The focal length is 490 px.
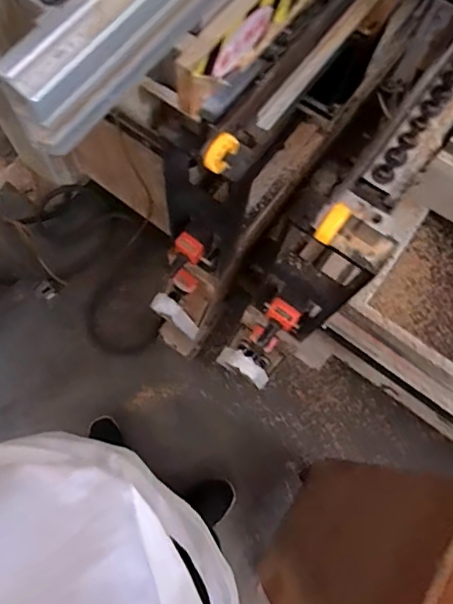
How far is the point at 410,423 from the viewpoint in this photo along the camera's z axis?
1.517 m

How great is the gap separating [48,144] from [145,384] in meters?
1.216

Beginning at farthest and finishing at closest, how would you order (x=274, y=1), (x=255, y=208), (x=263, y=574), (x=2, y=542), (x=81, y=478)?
(x=263, y=574) → (x=255, y=208) → (x=274, y=1) → (x=81, y=478) → (x=2, y=542)

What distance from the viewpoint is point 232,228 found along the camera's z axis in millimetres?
977

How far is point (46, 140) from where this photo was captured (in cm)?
34.0

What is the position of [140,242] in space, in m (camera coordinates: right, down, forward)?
(-0.284, -0.196, 1.561)

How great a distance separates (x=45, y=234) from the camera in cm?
163.4

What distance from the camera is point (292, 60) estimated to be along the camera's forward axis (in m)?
0.622

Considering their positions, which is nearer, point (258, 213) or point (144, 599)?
point (144, 599)

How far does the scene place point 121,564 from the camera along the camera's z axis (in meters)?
0.325

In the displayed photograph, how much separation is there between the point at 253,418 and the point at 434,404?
489 millimetres

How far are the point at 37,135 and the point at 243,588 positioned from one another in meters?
1.327

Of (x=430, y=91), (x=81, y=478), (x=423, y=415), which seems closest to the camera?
(x=81, y=478)

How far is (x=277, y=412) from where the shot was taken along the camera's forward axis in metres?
1.505

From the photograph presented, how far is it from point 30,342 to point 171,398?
47.3 cm

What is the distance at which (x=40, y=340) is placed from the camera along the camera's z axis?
1.503m

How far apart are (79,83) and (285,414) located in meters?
1.312

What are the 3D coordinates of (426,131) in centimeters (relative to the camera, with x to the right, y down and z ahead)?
(28.0, -24.2, 69.6)

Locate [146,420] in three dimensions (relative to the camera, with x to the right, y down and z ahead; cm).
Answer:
(-23.9, 34.2, 147.2)

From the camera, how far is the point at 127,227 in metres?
1.581

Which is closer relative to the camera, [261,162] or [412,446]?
[261,162]

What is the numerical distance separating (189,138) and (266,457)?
3.510 feet

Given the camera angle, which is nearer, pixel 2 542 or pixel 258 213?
pixel 2 542
